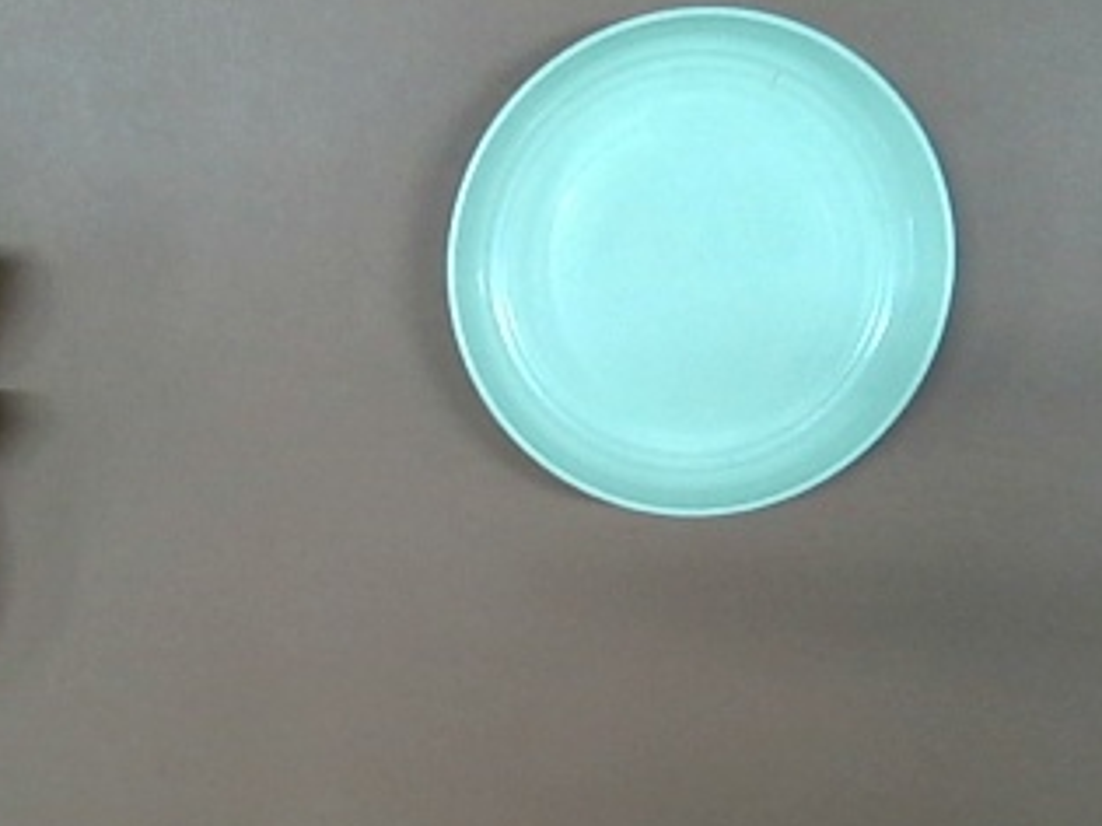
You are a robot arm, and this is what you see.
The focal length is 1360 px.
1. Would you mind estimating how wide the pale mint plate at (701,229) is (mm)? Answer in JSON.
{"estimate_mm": 198}
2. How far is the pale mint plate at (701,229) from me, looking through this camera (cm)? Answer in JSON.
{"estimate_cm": 55.1}
